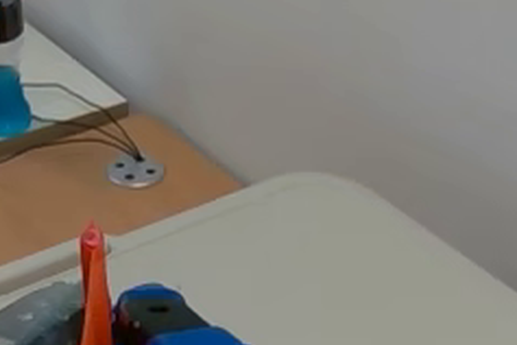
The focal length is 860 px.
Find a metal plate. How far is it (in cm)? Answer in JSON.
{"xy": [125, 171], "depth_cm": 109.0}
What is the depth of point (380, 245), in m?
0.655
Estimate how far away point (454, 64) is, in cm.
74.6
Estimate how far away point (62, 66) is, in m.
1.259
